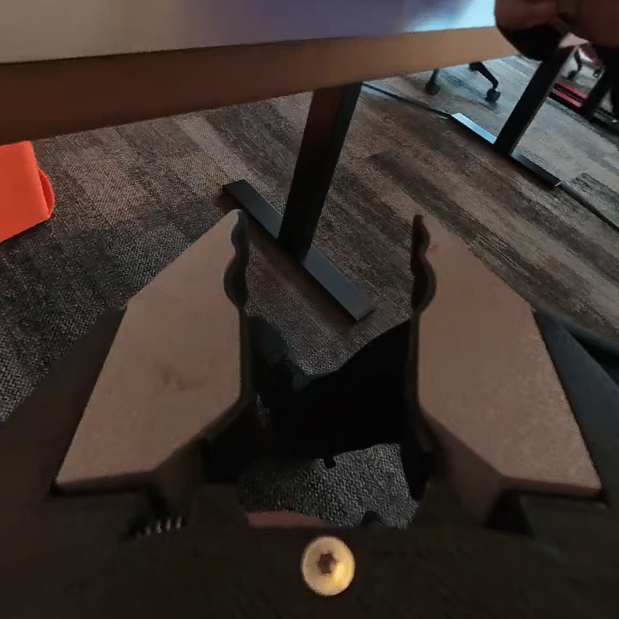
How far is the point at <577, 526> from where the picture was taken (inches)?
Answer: about 2.3 inches
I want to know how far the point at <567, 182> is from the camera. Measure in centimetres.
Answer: about 181.0 centimetres
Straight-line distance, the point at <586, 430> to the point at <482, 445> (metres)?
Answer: about 0.017 metres
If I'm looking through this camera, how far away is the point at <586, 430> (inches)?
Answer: about 2.7 inches
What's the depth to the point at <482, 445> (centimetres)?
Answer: about 6.8 centimetres
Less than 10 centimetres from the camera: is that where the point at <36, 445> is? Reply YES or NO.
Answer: YES
